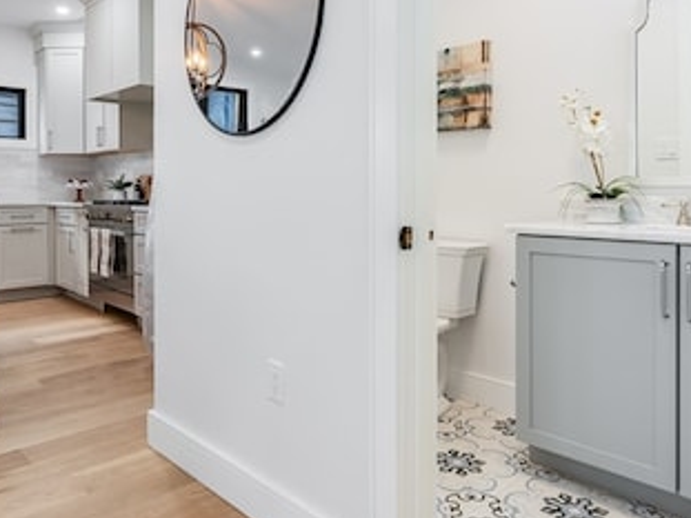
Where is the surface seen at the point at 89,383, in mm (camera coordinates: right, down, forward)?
(-1349, 631, 3131)

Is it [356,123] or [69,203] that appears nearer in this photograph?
[356,123]

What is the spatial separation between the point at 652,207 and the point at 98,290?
13.2ft

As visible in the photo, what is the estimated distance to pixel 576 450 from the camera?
82.4 inches

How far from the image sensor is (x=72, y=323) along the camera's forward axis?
444 cm

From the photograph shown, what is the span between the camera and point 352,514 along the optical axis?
1592 millimetres

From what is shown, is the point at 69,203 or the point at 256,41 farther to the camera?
the point at 69,203

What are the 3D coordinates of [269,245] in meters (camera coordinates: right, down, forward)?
(-0.23, -0.05, 1.77)

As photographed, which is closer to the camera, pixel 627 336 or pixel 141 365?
pixel 627 336

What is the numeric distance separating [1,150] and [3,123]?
0.90 feet

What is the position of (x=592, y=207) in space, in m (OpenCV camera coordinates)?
(0.95, -0.21, 2.29)

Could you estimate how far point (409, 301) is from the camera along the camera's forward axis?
4.74ft

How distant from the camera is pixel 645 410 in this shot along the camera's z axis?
1929 mm

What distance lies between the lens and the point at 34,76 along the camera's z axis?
5475 millimetres

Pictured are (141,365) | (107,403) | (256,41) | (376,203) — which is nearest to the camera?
(376,203)

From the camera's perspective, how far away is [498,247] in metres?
2.76

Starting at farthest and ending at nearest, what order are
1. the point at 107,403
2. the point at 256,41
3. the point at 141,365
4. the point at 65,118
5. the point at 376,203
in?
1. the point at 65,118
2. the point at 141,365
3. the point at 107,403
4. the point at 256,41
5. the point at 376,203

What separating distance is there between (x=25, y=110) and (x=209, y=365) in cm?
470

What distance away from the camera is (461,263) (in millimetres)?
2708

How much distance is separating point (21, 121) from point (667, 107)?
218 inches

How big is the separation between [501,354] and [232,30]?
1.86 meters

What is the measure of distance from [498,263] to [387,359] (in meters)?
1.45

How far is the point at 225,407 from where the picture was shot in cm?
201
